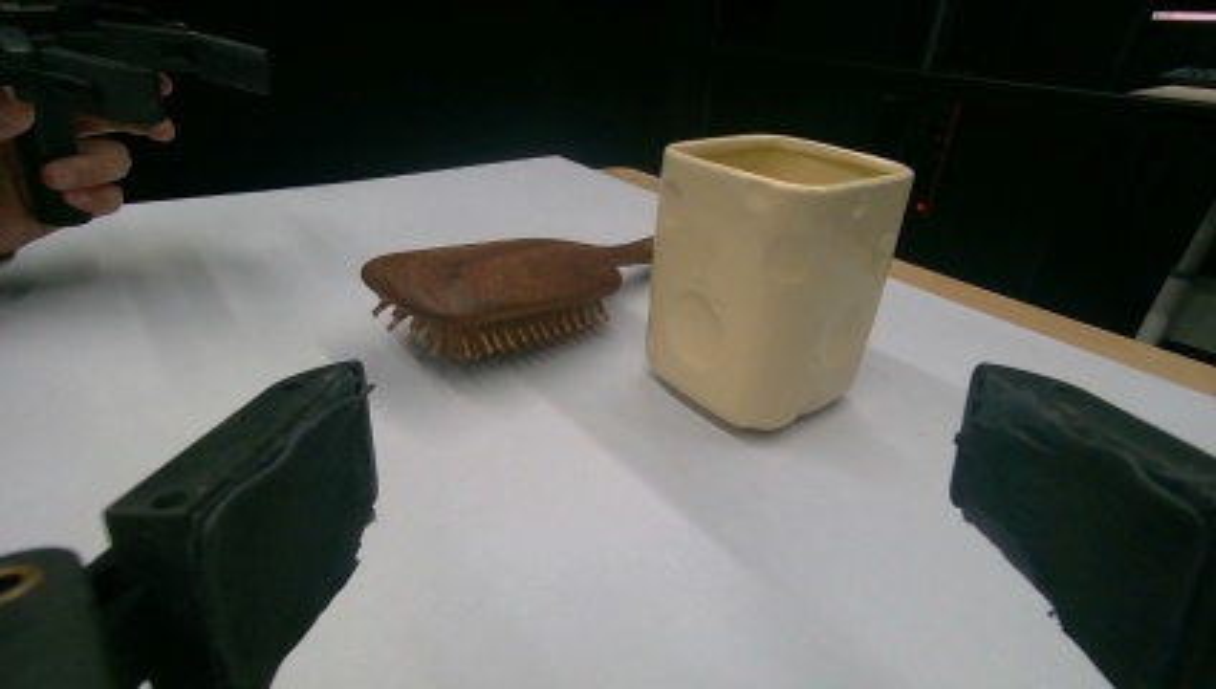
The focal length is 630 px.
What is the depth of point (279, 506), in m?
0.067
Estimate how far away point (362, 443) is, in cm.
8.4
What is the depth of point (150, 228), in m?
0.450
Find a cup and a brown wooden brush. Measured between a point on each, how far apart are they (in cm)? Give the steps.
Cup: pixel (784, 208), depth ~ 21.6 cm
Brown wooden brush: pixel (491, 297), depth ~ 28.0 cm
Gap in the image plane ~ 11.6 cm
Depth gap = 28.0 - 21.6 = 6.4 cm
Straight-line distance = sqrt(gap in the image plane**2 + depth gap**2) = sqrt(11.6**2 + 6.4**2) = 13.2 cm
